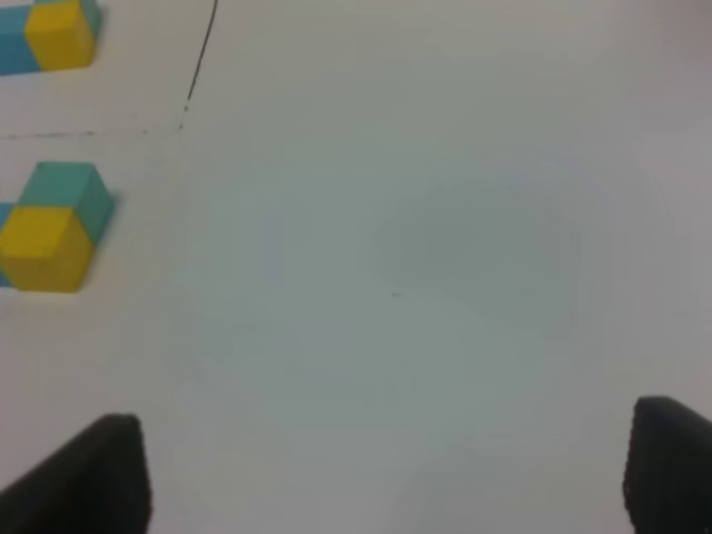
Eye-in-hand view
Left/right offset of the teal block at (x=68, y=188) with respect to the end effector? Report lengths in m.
left: 0.160 m

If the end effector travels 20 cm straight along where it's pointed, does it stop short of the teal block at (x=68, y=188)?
yes

